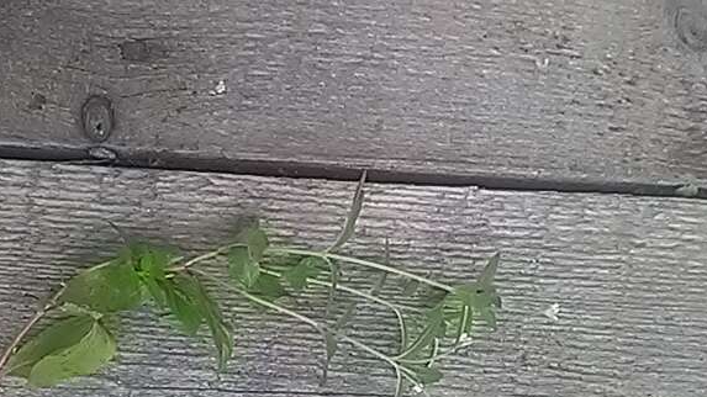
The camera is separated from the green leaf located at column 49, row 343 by 23 inches.
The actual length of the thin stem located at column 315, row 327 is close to 3 inches.
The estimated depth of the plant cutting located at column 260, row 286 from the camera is 24 inches.
